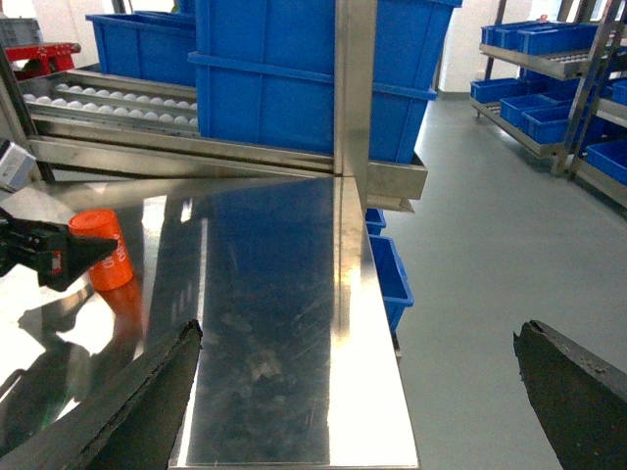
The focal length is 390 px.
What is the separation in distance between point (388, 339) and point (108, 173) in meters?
0.664

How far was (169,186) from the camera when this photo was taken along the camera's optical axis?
0.726 metres

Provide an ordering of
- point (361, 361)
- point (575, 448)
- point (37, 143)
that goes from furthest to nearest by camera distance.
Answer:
point (37, 143) > point (361, 361) > point (575, 448)

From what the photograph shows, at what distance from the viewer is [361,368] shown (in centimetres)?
35.5

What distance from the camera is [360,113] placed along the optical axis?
2.271 feet

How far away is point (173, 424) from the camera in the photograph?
90 millimetres

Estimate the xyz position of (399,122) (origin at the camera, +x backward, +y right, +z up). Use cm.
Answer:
(-78.8, 15.9, 24.4)

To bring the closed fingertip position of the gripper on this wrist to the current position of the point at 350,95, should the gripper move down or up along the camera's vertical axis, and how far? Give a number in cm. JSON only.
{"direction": "up", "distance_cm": 28.0}

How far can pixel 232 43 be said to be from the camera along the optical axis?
0.729m

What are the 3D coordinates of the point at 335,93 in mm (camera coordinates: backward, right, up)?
(-682, 27, 262)

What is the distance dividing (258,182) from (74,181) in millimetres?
352

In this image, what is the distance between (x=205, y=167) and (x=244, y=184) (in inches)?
3.89

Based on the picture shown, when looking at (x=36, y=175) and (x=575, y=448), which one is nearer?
(x=575, y=448)

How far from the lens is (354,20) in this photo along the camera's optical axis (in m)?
0.617

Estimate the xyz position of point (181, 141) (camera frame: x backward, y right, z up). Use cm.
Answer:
(-77.3, -27.2, 20.3)

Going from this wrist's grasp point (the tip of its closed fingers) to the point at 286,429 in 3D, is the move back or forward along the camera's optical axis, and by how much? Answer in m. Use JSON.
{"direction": "forward", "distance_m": 0.201}

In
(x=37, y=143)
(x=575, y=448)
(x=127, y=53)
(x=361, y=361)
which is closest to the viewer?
(x=575, y=448)

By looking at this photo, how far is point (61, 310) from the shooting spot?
16.56 inches

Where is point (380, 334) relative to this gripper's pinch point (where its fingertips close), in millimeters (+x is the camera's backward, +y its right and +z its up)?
(-292, 52, -68)

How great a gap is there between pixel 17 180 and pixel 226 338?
254 mm

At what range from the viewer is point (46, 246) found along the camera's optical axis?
1.185 feet

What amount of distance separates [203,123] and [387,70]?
0.385 m

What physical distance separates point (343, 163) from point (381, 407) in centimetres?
51.3

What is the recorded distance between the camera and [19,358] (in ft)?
1.190

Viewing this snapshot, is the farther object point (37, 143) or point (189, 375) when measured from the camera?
point (37, 143)

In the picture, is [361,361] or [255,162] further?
[255,162]

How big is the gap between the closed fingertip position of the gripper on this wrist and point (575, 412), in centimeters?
4.9
